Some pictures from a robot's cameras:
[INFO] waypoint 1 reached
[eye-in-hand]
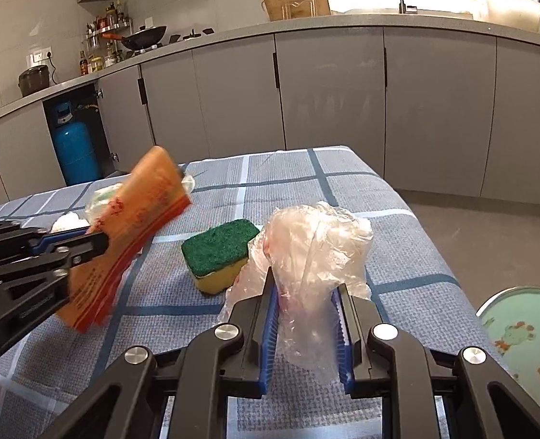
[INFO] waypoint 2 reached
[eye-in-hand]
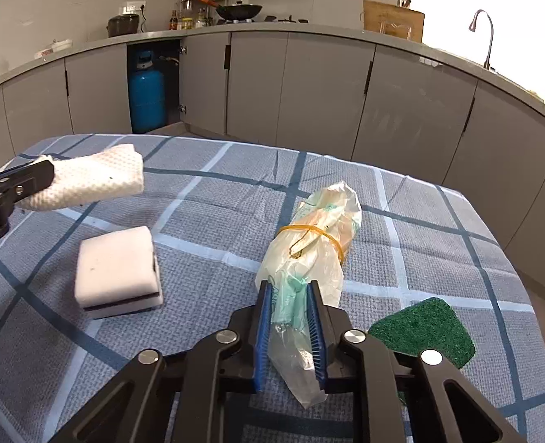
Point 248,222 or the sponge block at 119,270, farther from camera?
Point 248,222.

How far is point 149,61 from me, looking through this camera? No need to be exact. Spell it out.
One hundred thirty-six centimetres.

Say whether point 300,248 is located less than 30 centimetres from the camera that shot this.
Yes.

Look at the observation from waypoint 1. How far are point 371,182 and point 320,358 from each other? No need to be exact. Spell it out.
Twenty-nine centimetres.

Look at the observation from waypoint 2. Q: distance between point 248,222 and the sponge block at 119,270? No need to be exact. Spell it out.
Twelve centimetres.

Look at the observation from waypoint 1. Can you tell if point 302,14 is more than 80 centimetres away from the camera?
Yes.

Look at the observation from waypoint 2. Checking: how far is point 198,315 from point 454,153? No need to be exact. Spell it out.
One hundred four centimetres.

